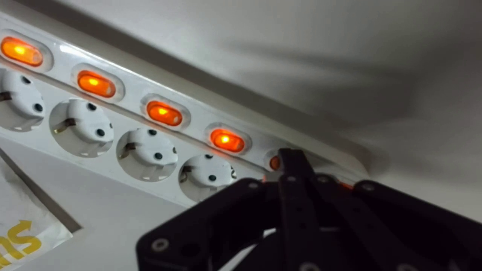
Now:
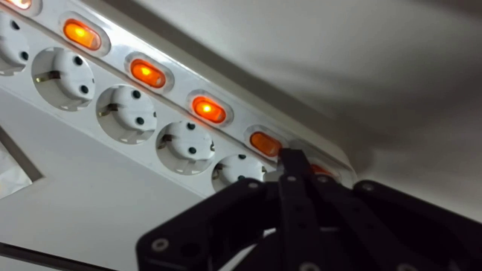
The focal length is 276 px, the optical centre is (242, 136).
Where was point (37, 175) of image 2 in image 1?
[75, 227]
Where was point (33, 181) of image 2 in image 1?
[73, 233]
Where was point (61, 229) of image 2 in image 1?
out of view
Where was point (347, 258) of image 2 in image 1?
on the gripper
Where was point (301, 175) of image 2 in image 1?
on the gripper
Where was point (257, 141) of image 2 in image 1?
hidden
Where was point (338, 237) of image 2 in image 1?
on the gripper
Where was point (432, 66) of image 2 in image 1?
[452, 100]
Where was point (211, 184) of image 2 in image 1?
hidden
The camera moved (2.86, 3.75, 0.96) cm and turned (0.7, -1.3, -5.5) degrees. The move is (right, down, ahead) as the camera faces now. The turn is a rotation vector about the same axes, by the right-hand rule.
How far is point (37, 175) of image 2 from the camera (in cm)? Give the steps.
Match in image 1: (75, 227)
Lens distortion: small
Corrected for the turn = (75, 227) rotated by (-0.7, 1.3, 5.5) degrees = (75, 213)
Shift in x = 75 - 37 = 38 px
Pixels from centre = 75 - 242 = -167 px
Depth = (focal length · move right - pixels from centre · move ahead) / shift = (276 · 2.86 - (-167) · 0.96) / 38 = (789.36 - (-160.32)) / 38 = 949.68 / 38 = 25.0 cm
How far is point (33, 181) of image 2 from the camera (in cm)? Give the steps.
Match in image 1: (73, 233)
Lens distortion: small
Corrected for the turn = (73, 233) rotated by (-0.7, 1.3, 5.5) degrees = (72, 219)
Shift in x = 72 - 33 = 39 px
Pixels from centre = 72 - 242 = -170 px
Depth = (focal length · move right - pixels from centre · move ahead) / shift = (276 · 2.86 - (-170) · 0.96) / 39 = (789.36 - (-163.2)) / 39 = 952.56 / 39 = 24.4 cm
